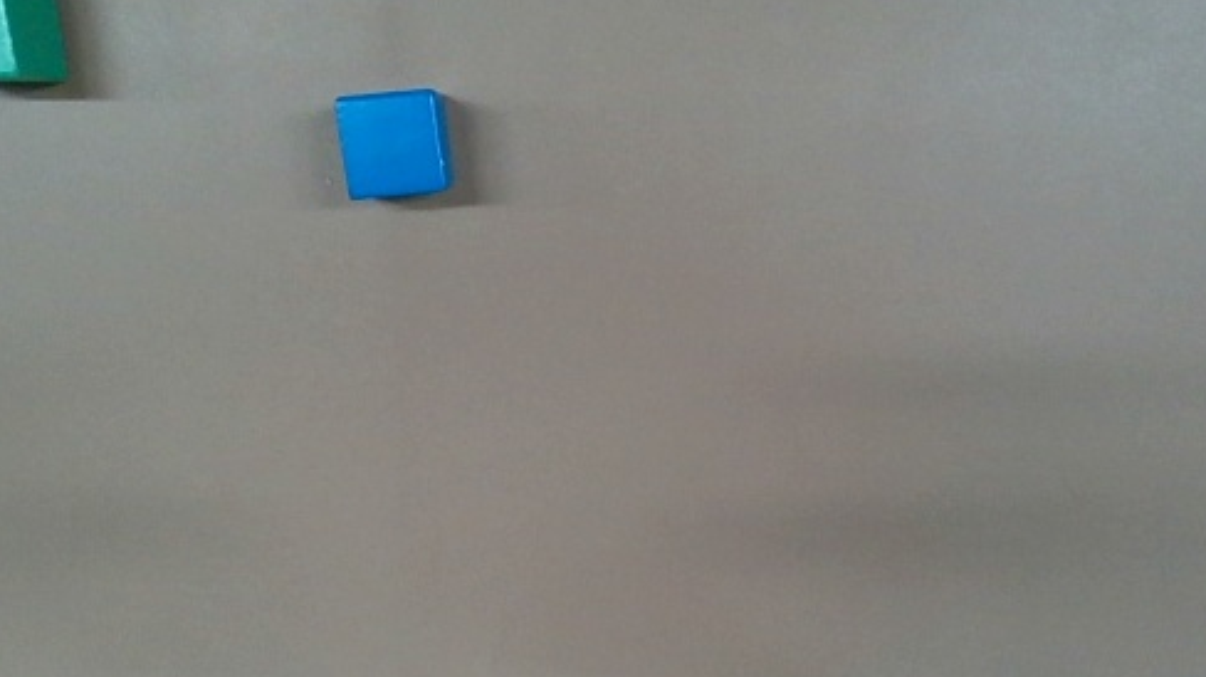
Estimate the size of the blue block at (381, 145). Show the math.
Physical span ≈ 5.2 cm
Edges: (343, 151), (448, 137)
Apparent span = √((448 - 343)² + (151 - 137)²) = 106 px
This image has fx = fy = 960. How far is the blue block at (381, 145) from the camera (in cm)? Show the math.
Depth = focal length × physical span / apparent span = 960 × 5.2 / 106 = 47.1 cm
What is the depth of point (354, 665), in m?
0.609
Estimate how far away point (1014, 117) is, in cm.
51.6
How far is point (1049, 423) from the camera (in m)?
0.571
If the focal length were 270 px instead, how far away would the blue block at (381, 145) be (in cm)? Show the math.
Depth = focal length × physical span / apparent span = 270 × 5.2 / 106 = 13.2 cm
